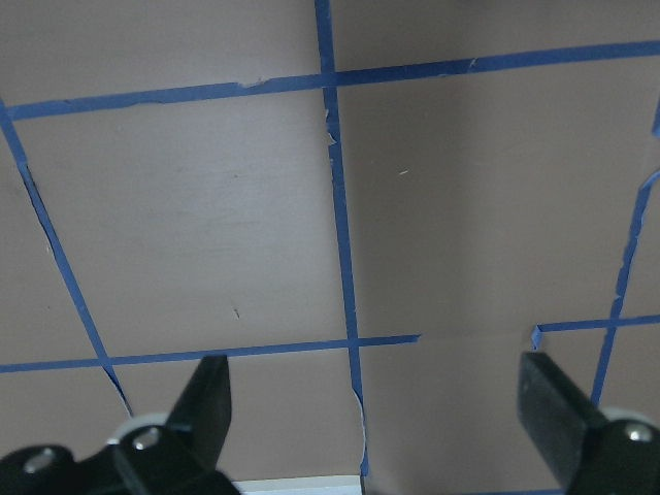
The camera's distance to point [499, 266] is greater than its distance to point [271, 57] by 3.3 in.
Point [295, 304] lies at roughly 16.9 in from the camera.
As the crow flies, point [271, 57] to point [303, 392] is 12.4 in.
The distance from point [499, 266] to point [40, 46] is 15.0 in.
Relative to the camera, point [303, 392] sits at a depth of 19.0 in.
